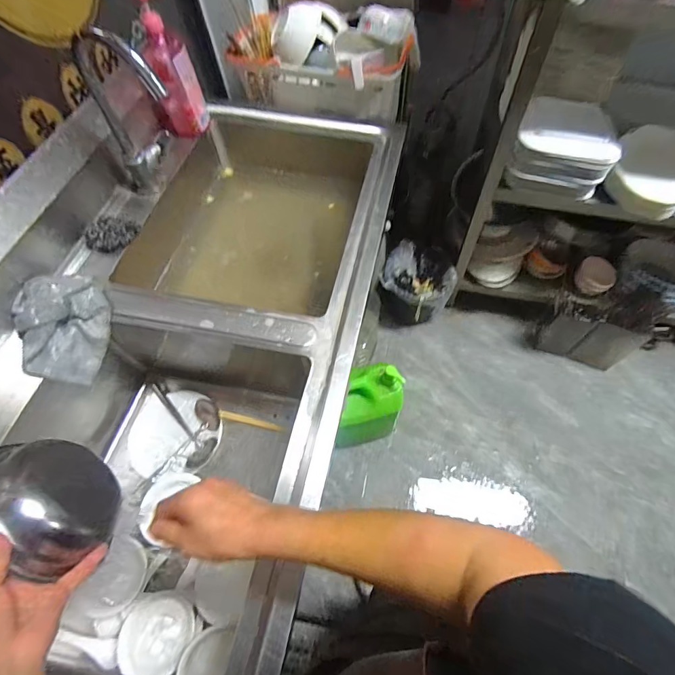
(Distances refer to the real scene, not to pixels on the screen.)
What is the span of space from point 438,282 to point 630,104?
2.824ft

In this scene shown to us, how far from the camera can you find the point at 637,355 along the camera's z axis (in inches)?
52.97

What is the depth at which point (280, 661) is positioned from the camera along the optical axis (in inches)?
18.23

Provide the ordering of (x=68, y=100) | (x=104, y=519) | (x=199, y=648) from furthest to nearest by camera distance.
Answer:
(x=68, y=100), (x=199, y=648), (x=104, y=519)

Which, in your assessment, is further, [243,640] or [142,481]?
[142,481]

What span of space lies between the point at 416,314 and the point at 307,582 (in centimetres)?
84.7

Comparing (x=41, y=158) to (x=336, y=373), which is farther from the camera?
(x=41, y=158)

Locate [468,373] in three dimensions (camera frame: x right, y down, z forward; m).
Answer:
(0.483, 0.127, 1.400)

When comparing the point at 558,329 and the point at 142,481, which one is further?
the point at 558,329

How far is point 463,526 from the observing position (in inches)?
12.13

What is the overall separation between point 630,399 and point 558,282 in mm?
457

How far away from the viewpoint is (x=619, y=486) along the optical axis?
1189 mm

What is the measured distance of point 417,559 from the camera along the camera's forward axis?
0.315m

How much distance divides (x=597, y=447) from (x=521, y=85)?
1106 mm

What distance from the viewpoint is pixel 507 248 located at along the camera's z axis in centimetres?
127.6

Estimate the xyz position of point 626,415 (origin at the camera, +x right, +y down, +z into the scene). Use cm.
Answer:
(97.2, 25.9, 124.7)

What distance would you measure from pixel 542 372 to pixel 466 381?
0.272 meters

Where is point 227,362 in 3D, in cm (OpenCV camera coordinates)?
(-23.6, 5.2, 89.9)

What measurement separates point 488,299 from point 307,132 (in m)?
0.901

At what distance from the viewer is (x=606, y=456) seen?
1.225 metres

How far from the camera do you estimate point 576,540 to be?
112.8cm

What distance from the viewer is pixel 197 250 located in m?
0.918

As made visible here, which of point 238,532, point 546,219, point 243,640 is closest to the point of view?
point 238,532
